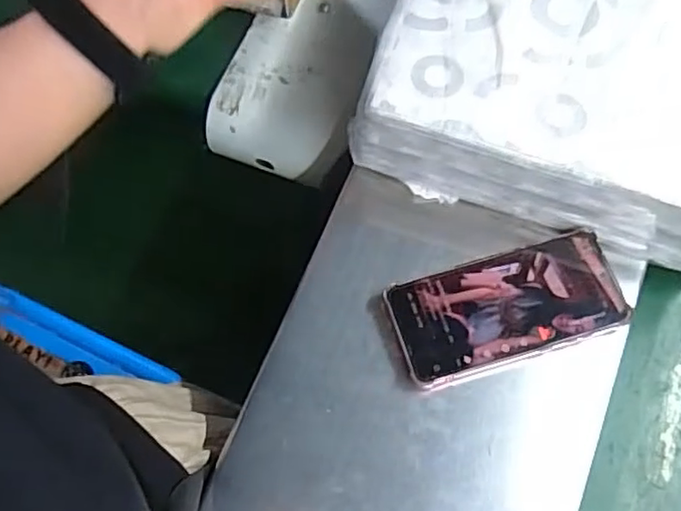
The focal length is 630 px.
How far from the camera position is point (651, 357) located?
47.0cm

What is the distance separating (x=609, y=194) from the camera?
1.428 feet

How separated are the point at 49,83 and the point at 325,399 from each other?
0.823ft

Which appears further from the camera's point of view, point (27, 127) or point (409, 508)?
point (409, 508)

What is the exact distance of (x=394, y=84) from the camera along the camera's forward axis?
17.92 inches

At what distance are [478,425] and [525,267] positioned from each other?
0.120m

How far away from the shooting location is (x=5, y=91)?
35.6 centimetres

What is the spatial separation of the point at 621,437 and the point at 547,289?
0.121m

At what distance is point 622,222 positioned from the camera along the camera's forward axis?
1.500ft

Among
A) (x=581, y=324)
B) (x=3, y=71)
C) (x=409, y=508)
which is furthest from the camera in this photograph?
(x=581, y=324)

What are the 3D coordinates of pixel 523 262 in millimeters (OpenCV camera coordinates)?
(133, 8, 460)

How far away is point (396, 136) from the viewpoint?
1.521 ft

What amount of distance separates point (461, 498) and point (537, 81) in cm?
29.1

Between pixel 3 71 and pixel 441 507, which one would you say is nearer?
pixel 3 71

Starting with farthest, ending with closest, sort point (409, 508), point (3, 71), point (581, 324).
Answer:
point (581, 324)
point (409, 508)
point (3, 71)

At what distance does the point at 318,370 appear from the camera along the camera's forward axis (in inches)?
17.15

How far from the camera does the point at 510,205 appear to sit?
0.484 m

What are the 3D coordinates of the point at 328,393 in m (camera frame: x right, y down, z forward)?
(-0.008, 0.098, 0.430)

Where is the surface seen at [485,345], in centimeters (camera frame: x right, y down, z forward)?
(10.2, 6.5, 43.4)

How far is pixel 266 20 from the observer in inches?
26.74

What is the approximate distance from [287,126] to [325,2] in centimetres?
14.3

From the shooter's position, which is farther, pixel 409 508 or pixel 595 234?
pixel 595 234

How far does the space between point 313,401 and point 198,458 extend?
0.089 m
